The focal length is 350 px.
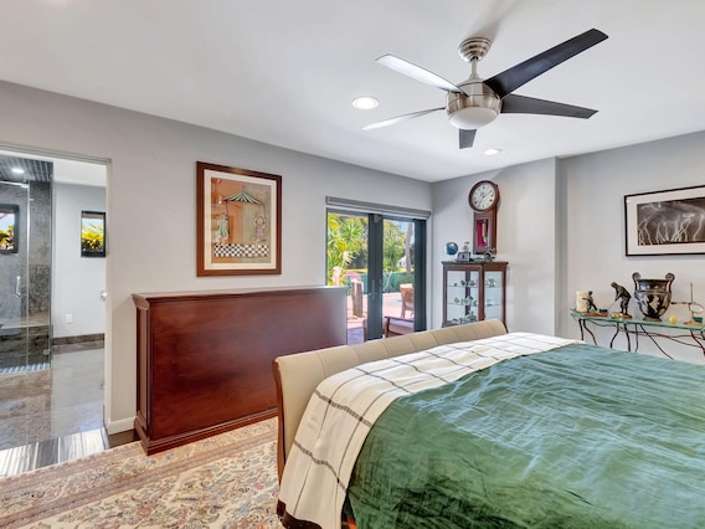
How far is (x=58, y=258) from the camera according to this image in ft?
16.7

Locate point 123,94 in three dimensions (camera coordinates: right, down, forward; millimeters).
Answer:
(-1569, -1160, 2413)

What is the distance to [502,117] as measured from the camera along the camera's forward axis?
9.14ft

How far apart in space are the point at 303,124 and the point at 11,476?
3.03m

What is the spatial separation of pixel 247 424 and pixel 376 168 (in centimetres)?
311

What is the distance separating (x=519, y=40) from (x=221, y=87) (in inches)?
70.3

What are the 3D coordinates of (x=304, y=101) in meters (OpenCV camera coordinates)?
(-0.34, -1.16, 2.51)

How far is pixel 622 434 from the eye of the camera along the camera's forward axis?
1162mm

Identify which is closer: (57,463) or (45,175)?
(57,463)

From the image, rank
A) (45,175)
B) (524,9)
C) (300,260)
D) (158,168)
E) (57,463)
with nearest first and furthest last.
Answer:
(524,9) → (57,463) → (158,168) → (300,260) → (45,175)

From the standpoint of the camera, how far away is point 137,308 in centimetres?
269

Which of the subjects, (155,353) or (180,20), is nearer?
(180,20)

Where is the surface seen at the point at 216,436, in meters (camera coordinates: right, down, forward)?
(-1.01, 1.28, 2.62)

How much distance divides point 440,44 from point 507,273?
3038 millimetres

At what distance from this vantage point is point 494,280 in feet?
13.9

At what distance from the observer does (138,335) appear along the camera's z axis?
8.84 ft

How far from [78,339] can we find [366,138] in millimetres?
5155

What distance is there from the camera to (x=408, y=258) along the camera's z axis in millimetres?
5011

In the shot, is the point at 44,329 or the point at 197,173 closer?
the point at 197,173

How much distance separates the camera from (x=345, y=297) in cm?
348

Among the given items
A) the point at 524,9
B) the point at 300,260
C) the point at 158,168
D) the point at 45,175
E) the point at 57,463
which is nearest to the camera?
the point at 524,9

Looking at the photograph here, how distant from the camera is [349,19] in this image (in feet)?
5.49

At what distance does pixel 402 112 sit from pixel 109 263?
8.09 ft
